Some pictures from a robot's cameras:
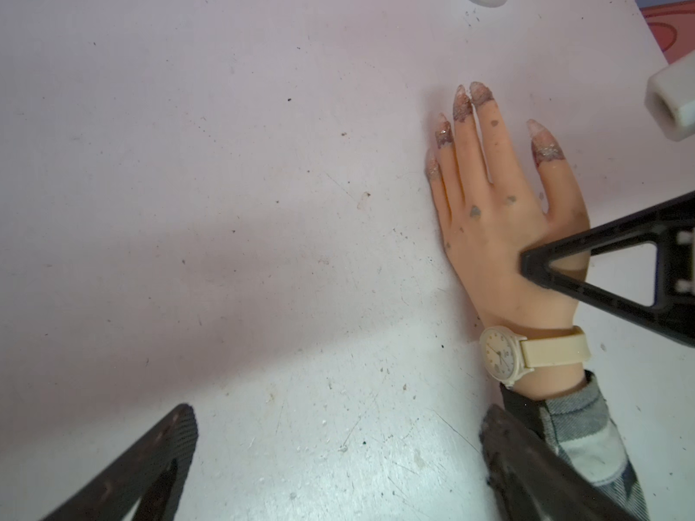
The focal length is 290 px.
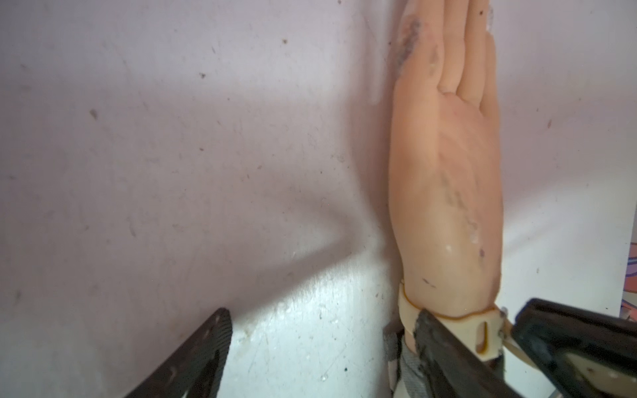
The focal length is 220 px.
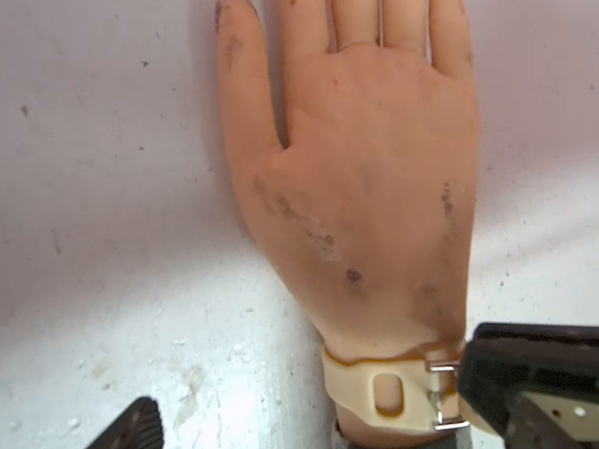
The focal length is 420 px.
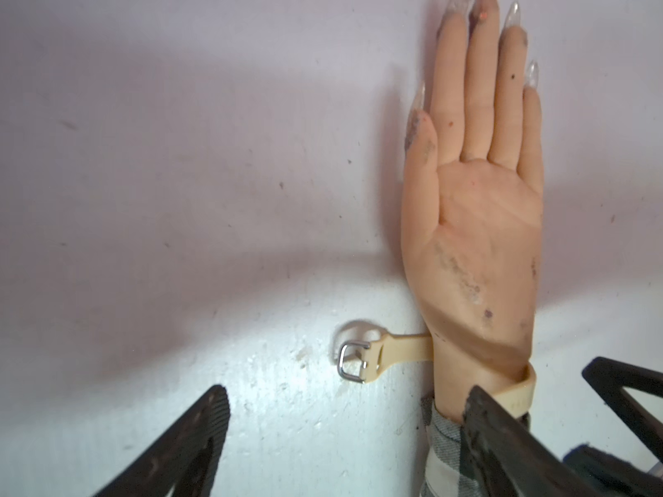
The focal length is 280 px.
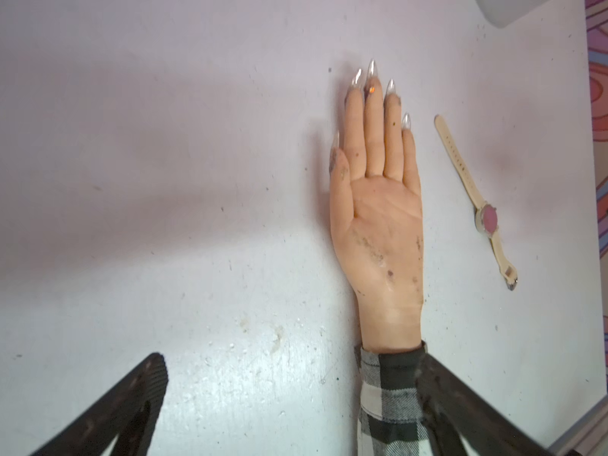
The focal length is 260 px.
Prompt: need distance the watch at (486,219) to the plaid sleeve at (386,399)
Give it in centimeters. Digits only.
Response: 22.7

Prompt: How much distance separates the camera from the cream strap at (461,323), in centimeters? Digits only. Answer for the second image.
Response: 10.4

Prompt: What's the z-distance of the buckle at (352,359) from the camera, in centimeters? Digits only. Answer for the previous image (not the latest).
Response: 14.8

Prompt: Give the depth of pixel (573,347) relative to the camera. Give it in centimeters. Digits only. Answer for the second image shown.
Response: 9.1

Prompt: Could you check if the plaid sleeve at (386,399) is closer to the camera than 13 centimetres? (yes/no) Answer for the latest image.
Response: No.

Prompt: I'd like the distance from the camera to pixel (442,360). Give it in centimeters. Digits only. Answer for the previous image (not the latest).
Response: 15.0

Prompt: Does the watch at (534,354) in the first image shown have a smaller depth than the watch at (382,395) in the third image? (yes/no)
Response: No.

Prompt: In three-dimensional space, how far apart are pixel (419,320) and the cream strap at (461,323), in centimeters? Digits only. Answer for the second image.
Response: 2.9

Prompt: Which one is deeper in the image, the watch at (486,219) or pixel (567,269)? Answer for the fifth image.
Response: pixel (567,269)

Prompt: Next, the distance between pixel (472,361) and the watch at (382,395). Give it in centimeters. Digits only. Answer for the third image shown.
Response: 3.6

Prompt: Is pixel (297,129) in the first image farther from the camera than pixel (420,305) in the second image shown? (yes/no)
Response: Yes.

